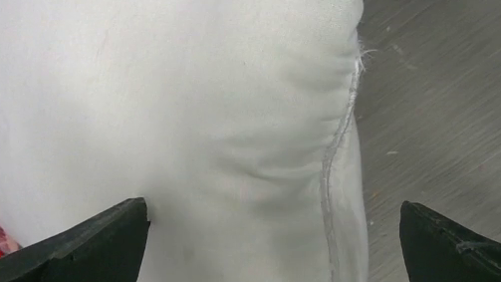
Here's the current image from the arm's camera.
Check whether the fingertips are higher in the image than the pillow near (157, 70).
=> no
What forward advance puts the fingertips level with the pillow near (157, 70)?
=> 4.1 cm
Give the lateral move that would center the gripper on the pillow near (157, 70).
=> 4.1 cm to the left
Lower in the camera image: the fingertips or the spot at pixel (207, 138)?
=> the fingertips
